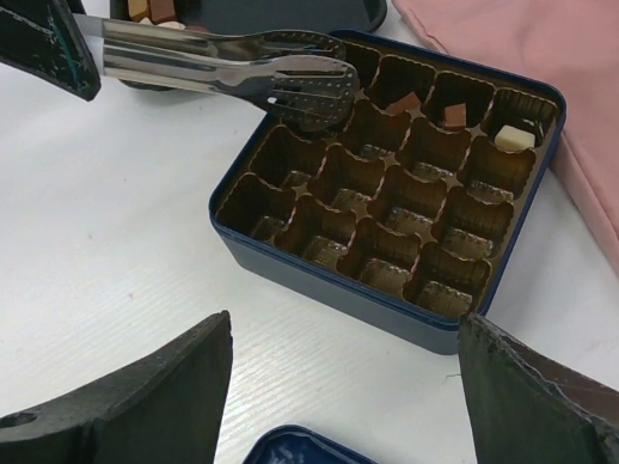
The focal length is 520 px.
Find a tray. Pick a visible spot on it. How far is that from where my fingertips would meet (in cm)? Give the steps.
Where the fingertips would meet: at (343, 323), depth ~ 15.0 cm
Tray: at (371, 212), depth ~ 33.6 cm
Ahead = object depth - fingertip depth = 33.6 - 15.0 = 18.6 cm
Right of the fingertips ~ 1.6 cm
Down from the fingertips ~ -5.1 cm
Distance = sqrt(ahead**2 + right**2 + down**2) = sqrt(18.6**2 + 1.6**2 + (-5.1)**2) = 19.4 cm
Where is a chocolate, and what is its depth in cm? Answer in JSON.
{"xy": [163, 2], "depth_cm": 47.1}
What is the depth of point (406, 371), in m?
0.325
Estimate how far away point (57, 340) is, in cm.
35.6
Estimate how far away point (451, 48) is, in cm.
39.7
